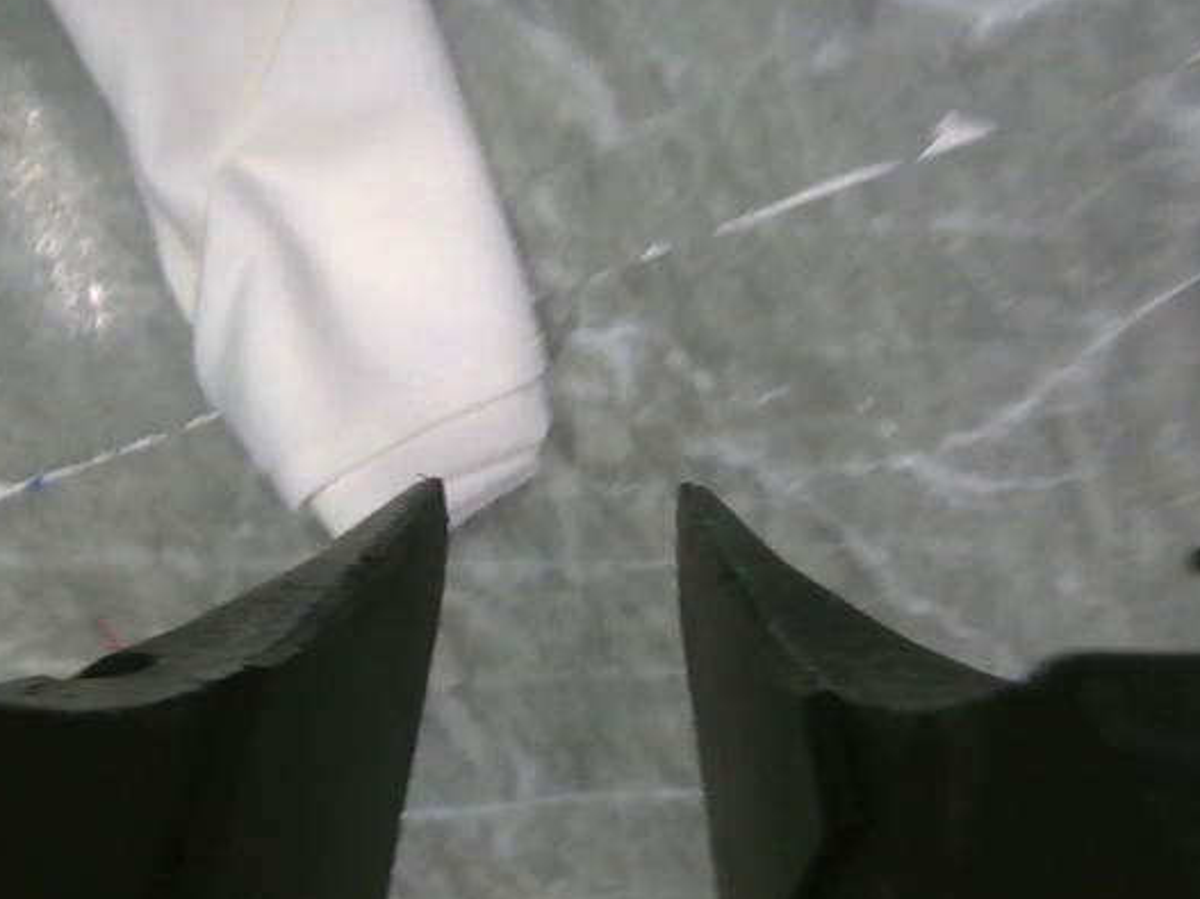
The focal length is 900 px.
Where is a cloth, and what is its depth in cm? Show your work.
Pixel: (240, 1)
Edges: (152, 216), (454, 84)
Size in pixels = sqrt((454 - 152)^2 + (216 - 84)^2) = 330 px
Actual size: about 8.1 cm
Depth = focal length * actual size / size in pixels = 900 * 8.1 / 330 = 22.1 cm
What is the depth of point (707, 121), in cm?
26.6
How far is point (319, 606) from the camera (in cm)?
9.2
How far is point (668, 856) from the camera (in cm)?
28.4
